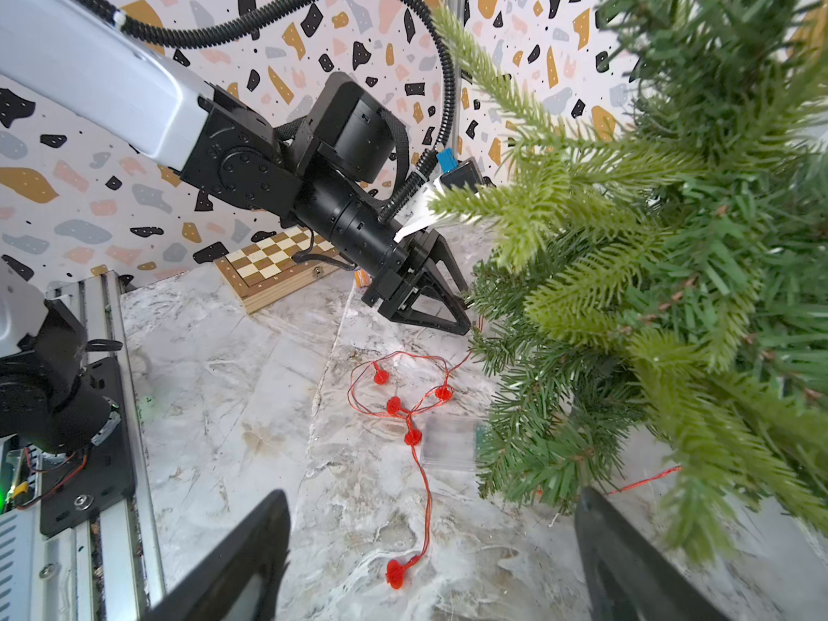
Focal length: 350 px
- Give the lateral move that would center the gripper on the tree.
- Right 9.0 cm.
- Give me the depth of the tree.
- 13.2 cm.
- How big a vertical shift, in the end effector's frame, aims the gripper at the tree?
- Up 3.1 cm.
